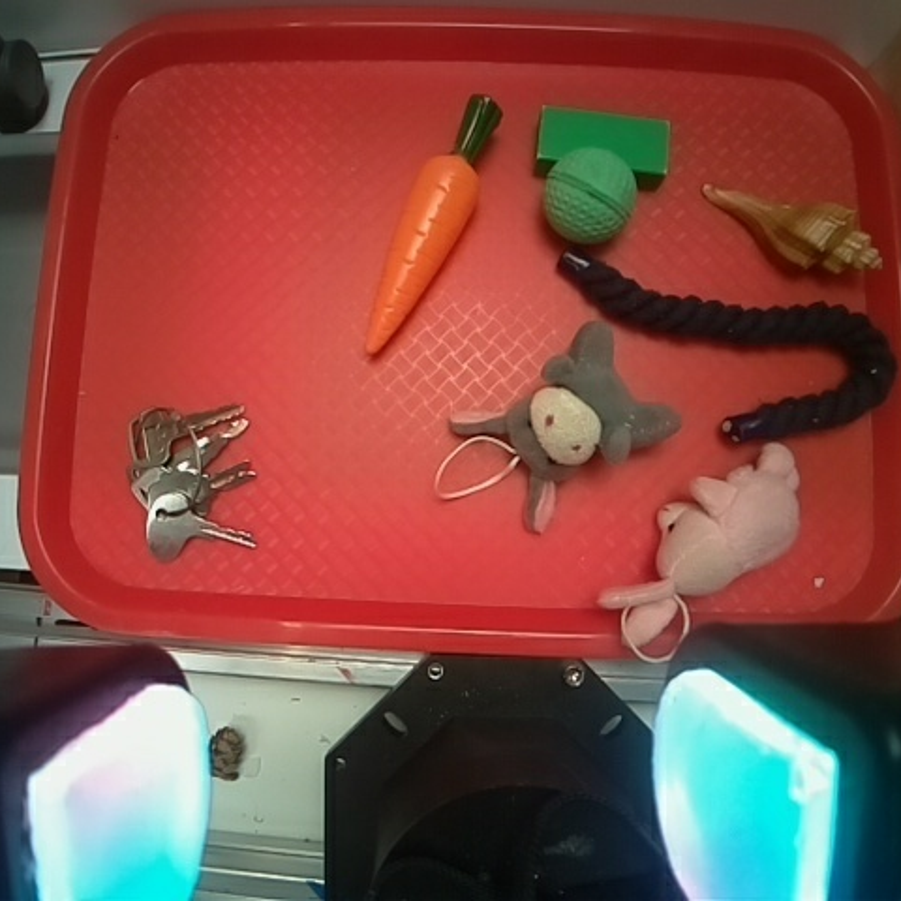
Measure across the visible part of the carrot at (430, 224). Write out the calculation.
True size ≈ 14.0 cm
Edges: (366, 352), (492, 101)
Apparent size = sqrt((492 - 366)^2 + (352 - 101)^2) = 281 px
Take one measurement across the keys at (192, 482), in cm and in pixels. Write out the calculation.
True size ≈ 6.1 cm
Edges: (190, 414), (194, 540)
Apparent size = sqrt((194 - 190)^2 + (540 - 414)^2) = 126 px
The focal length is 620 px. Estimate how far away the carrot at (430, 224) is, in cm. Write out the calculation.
Distance from the camera = focal length * true size / apparent size = 620 * 14.0 / 281 = 30.9 cm
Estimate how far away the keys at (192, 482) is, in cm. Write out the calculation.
Distance from the camera = focal length * true size / apparent size = 620 * 6.1 / 126 = 30.0 cm
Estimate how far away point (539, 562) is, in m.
0.291
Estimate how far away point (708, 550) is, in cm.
26.4
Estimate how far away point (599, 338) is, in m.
0.289
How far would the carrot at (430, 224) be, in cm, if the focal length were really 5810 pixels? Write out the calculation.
Distance from the camera = focal length * true size / apparent size = 5810 * 14.0 / 281 = 289.5 cm
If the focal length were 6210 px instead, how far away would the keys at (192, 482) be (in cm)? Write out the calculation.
Distance from the camera = focal length * true size / apparent size = 6210 * 6.1 / 126 = 300.6 cm
